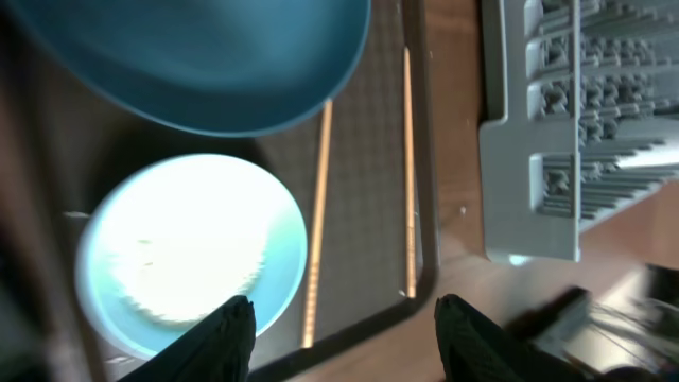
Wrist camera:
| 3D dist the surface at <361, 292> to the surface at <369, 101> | 6.8 inches. |
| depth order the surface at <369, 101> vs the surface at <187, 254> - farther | The surface at <369, 101>. |
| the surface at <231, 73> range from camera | 9.4 inches. |
